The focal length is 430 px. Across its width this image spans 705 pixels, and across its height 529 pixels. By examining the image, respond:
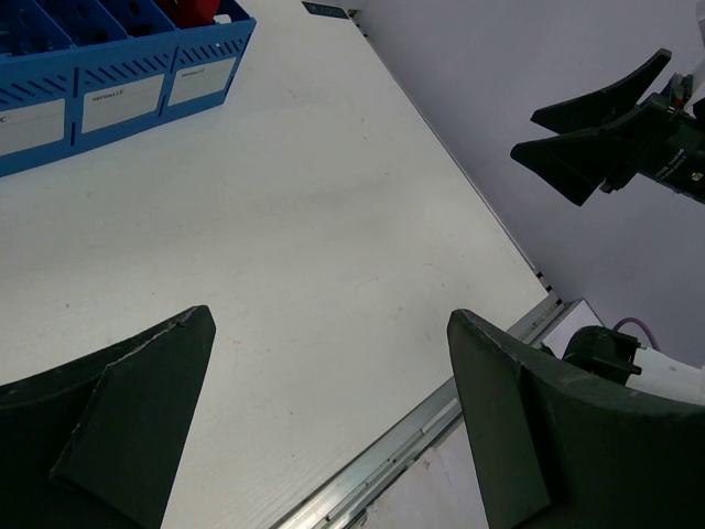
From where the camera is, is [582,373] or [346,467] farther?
[346,467]

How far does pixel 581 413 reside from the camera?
66 mm

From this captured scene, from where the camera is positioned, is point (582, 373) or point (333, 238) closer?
point (582, 373)

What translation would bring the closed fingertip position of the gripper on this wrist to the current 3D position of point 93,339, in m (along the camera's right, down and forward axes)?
(-0.206, 0.043, 0.211)

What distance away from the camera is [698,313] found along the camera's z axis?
0.674 metres

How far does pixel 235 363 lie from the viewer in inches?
16.29

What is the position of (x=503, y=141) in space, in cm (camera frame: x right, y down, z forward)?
(29.7, -23.6, 79.9)

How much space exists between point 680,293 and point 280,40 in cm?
76.3

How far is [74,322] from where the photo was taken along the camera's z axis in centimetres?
36.0

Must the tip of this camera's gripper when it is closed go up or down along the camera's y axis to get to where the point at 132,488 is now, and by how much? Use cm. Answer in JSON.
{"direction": "down", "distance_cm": 3.3}

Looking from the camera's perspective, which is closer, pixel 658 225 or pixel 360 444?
pixel 360 444

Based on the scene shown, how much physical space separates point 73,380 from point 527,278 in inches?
29.66

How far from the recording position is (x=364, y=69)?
793 millimetres

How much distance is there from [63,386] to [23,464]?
0.055 feet

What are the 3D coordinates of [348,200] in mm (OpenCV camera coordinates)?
(6, -96, 603)

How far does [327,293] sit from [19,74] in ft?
1.115

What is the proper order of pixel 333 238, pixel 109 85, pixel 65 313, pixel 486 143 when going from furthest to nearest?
pixel 486 143
pixel 333 238
pixel 109 85
pixel 65 313

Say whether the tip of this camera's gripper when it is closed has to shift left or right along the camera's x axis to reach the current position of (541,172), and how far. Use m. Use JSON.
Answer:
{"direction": "right", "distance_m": 0.187}

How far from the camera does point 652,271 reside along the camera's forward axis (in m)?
0.699

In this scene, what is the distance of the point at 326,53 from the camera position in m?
0.755

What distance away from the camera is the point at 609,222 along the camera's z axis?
28.30 inches

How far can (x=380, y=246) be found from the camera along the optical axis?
59.2 centimetres

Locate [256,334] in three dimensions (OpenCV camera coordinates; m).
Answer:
(-0.089, 0.067, 0.438)

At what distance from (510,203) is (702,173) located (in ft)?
1.564

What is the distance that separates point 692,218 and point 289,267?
1.995 ft

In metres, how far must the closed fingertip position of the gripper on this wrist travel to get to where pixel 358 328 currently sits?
0.362

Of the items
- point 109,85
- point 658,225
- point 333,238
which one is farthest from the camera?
point 658,225
